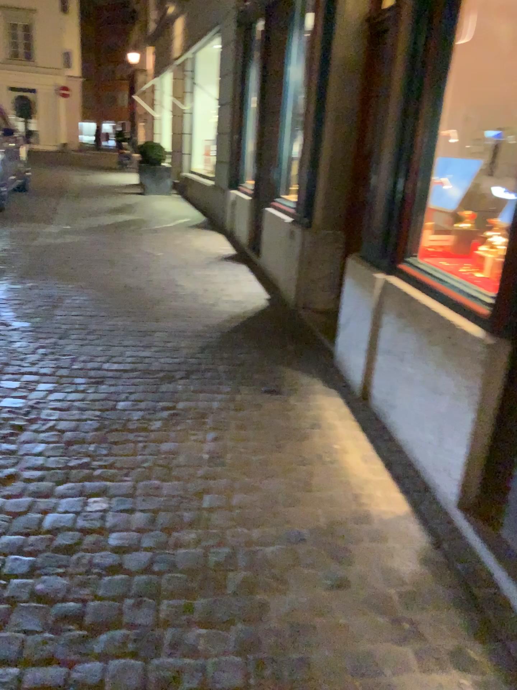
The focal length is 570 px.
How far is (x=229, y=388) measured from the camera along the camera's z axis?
10.7ft

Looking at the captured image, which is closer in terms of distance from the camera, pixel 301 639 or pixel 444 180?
pixel 301 639

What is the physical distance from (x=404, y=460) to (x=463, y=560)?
687 mm

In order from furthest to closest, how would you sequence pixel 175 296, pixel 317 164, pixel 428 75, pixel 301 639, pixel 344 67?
pixel 175 296 > pixel 317 164 > pixel 344 67 > pixel 428 75 > pixel 301 639

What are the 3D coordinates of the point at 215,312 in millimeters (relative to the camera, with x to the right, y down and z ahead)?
(-335, -197, 4551)

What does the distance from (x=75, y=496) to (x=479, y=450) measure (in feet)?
5.10

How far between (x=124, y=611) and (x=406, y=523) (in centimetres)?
109

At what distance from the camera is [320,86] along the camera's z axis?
4457 millimetres

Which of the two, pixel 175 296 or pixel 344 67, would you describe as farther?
pixel 175 296

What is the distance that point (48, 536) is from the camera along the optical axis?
200cm

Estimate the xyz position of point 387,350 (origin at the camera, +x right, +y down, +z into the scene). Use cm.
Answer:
(69, 7, 302)

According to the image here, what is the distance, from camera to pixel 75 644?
1.60 m

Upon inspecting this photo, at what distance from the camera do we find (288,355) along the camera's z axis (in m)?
3.81

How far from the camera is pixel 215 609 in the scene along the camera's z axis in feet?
5.73

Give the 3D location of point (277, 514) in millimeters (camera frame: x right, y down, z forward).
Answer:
(77, 683, 2199)

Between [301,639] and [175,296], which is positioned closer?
[301,639]

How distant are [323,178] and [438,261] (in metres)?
1.86

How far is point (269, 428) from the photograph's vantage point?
2861 millimetres

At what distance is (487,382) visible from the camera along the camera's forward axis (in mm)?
2047

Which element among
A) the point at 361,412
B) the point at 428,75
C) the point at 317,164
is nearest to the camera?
the point at 428,75

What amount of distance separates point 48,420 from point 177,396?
0.69m

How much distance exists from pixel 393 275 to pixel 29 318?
8.60 feet

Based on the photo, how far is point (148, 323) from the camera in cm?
424
